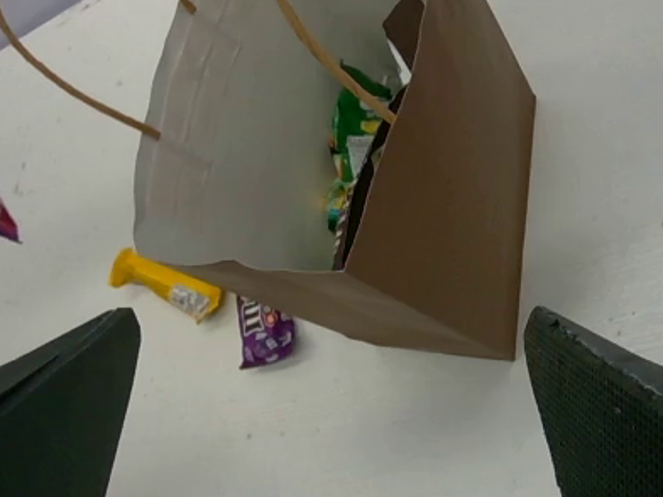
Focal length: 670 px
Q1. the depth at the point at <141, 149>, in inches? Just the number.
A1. 12.9

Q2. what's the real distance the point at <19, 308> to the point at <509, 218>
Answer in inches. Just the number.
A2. 21.9

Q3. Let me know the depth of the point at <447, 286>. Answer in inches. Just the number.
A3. 13.7

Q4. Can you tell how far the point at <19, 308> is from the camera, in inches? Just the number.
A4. 29.2

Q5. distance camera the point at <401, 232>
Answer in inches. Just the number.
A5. 11.5

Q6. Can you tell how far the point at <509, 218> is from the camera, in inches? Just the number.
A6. 18.1

